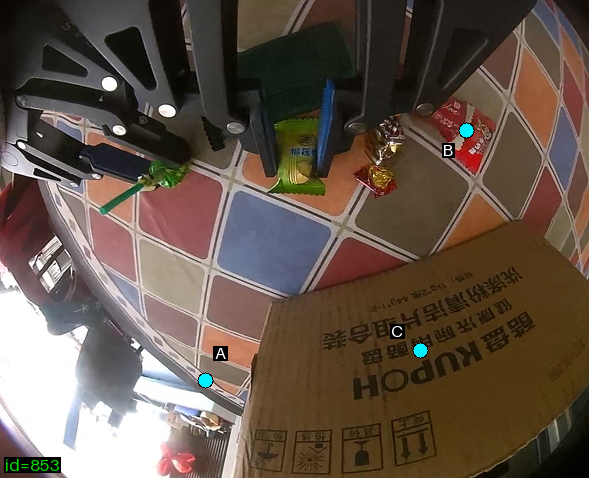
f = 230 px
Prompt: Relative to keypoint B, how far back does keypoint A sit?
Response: That's about 18.5 cm.

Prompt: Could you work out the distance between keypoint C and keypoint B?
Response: About 12.1 cm.

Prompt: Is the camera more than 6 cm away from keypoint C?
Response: Yes.

